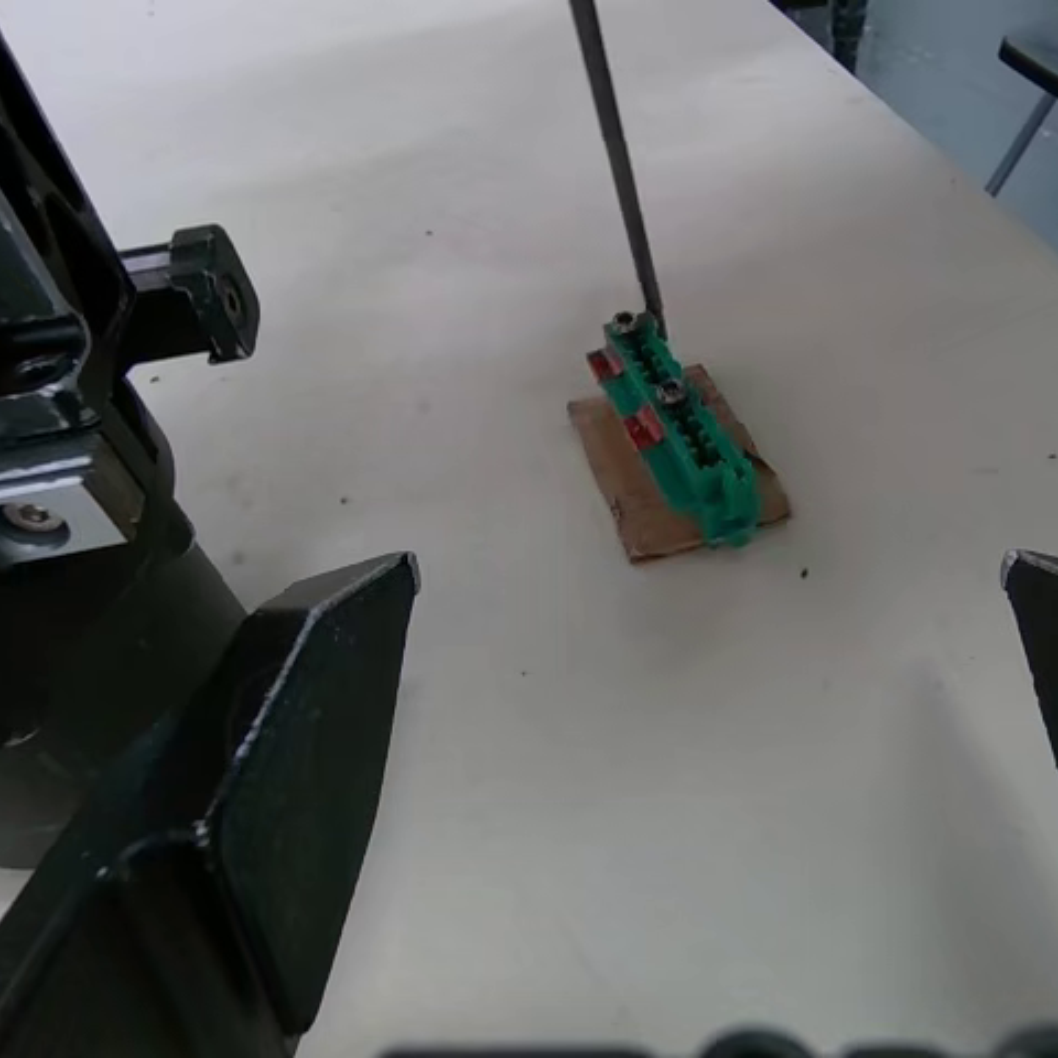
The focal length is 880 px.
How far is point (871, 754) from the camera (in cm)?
11.5
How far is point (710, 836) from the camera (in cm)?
11.0
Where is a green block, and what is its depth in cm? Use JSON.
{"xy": [702, 472], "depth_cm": 13.0}
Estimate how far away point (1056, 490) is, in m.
0.141
